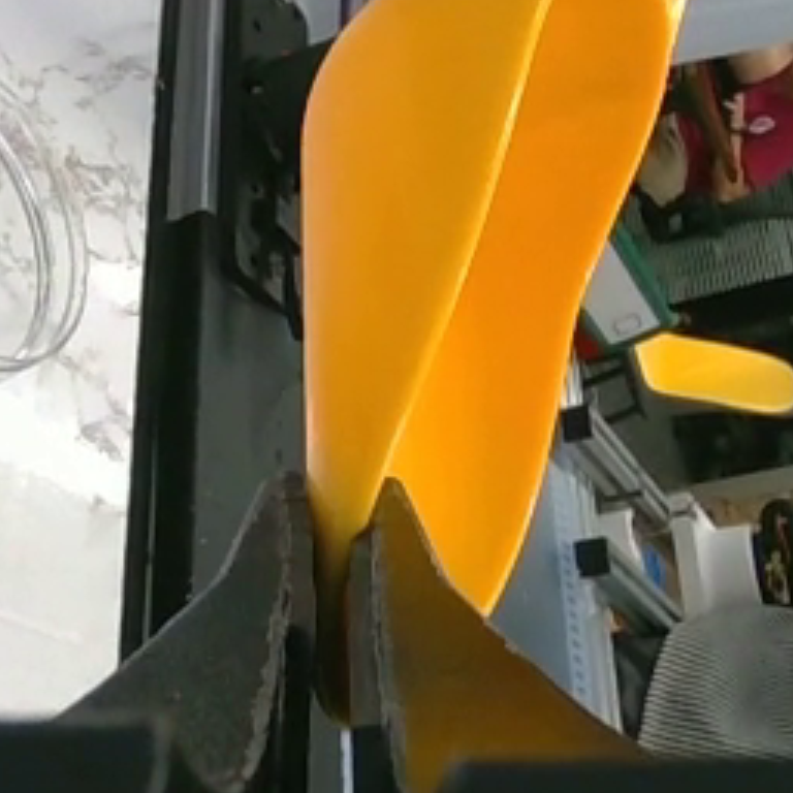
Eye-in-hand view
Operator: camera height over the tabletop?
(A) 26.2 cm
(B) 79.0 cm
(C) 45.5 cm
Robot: A
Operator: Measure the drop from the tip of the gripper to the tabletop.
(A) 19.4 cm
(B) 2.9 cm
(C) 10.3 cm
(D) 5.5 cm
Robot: A
